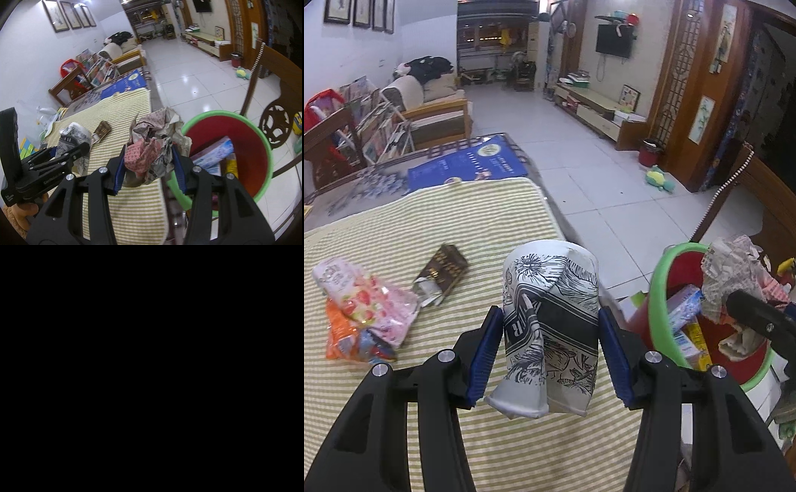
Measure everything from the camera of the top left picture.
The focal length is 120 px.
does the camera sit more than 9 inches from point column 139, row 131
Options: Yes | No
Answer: No
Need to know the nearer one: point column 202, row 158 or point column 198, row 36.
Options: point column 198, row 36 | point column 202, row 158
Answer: point column 202, row 158
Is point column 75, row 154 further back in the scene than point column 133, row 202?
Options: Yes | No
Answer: No
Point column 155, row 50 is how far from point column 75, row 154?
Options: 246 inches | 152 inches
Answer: 152 inches
